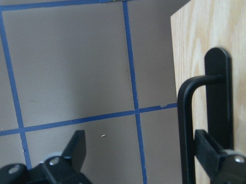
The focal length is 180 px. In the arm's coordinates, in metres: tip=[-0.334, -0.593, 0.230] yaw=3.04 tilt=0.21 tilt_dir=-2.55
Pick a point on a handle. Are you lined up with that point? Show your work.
Handle: pixel (184, 127)
Going straight down, the gripper lands at: (116, 102)
Offset right in the picture: about 0.028 m
Offset up in the picture: about 0.014 m (measured in the arm's xy plane; from this camera angle, the point appears below the landing spot)
Picture right, in the arm's axes = (cos(yaw), sin(yaw)) = (cos(3.04), sin(3.04)) = (-0.995, 0.101)
Picture up, in the arm's axes = (-sin(yaw), cos(yaw)) = (-0.101, -0.995)
Move = offset right * picture right + offset up * picture up = 0.028 * (-0.995, 0.101) + 0.014 * (-0.101, -0.995) = (-0.029, -0.011) m
New position = tip + move = (-0.334, -0.593) + (-0.029, -0.011) = (-0.363, -0.604) m
Length of the move = sqrt((-0.029)^2 + (-0.011)^2) = 0.031 m
Lined up (within 0.02 m)? 0.031 >= 0.02, so no
